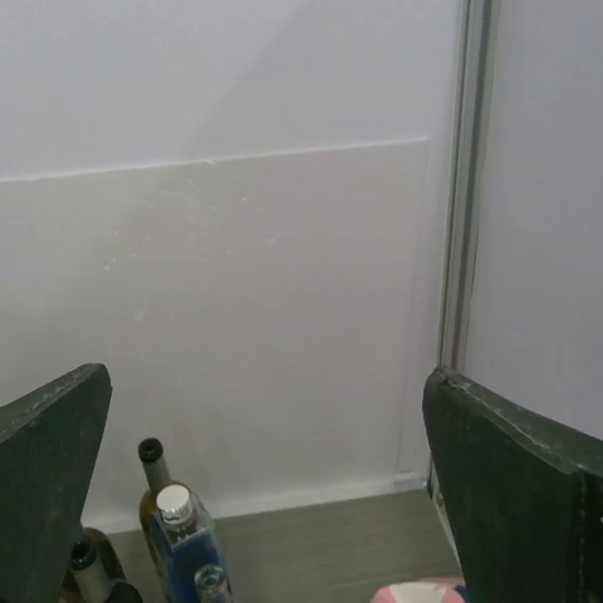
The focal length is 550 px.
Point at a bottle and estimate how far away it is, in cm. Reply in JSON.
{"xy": [184, 533], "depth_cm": 53.8}
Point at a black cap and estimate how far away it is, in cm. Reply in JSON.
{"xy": [151, 451], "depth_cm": 63.2}
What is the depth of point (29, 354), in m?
0.743
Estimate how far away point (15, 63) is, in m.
0.565
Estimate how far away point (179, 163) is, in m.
0.635
